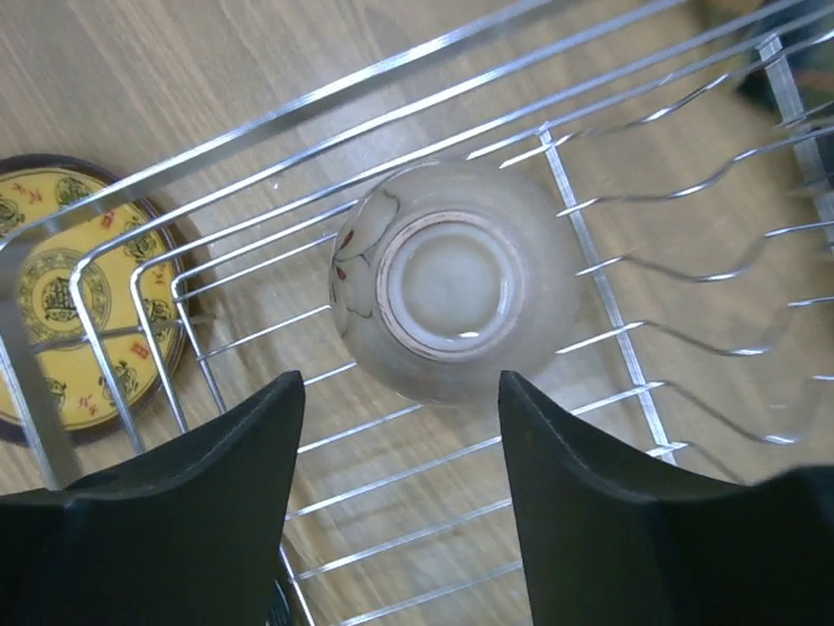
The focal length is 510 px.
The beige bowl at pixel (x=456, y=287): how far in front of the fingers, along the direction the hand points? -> Approximately 1.7 in
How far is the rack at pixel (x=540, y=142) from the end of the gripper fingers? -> Approximately 6.8 in
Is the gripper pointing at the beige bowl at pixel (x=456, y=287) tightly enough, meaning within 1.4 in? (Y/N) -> Y
